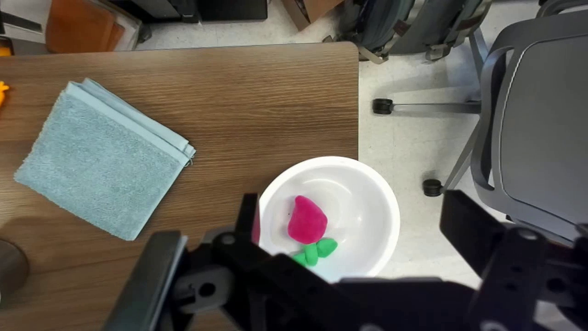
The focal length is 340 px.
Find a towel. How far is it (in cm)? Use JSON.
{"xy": [104, 162], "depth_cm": 44.7}
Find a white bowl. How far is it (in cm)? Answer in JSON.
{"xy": [336, 180], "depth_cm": 50.3}
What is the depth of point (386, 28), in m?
0.90
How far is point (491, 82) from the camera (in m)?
0.82
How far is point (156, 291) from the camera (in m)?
0.09
